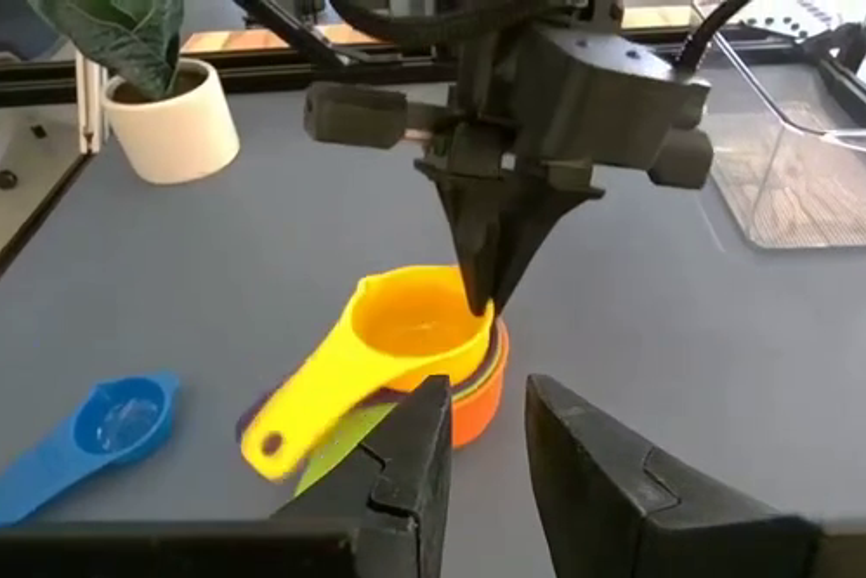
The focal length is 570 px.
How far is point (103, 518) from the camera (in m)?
0.303
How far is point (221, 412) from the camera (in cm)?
34.9
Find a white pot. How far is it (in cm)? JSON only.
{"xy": [177, 132], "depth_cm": 48.7}
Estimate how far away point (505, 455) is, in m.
0.322
